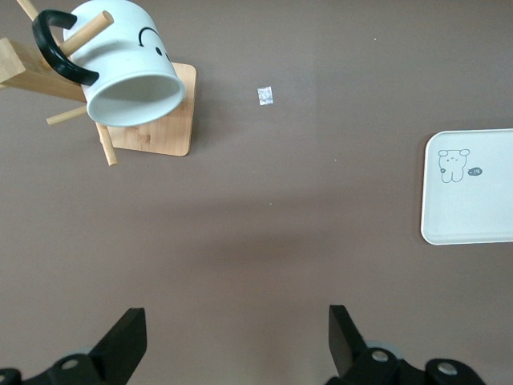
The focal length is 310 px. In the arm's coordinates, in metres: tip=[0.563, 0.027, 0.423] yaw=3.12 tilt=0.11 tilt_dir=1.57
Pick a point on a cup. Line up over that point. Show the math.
Cup: at (123, 70)
Going straight down, the gripper lands at: (252, 183)
Gap right in the picture ≈ -0.103 m
Gap up in the picture ≈ 0.150 m
Picture right, in the arm's axes = (cos(yaw), sin(yaw)) = (cos(3.12), sin(3.12)) = (-1.000, 0.022)
Picture up, in the arm's axes = (-sin(yaw), cos(yaw)) = (-0.022, -1.000)
Move = gap right × picture right + gap up × picture up = -0.103 × (-1.000, 0.022) + 0.150 × (-0.022, -1.000) = (0.100, -0.152) m
Target = tip + move = (0.563, 0.027) + (0.100, -0.152) = (0.663, -0.125) m
Distance to move = √(0.100² + (-0.152)²) = 0.182 m
Lined up already (within 0.02 m)? 0.182 ≥ 0.02, so no
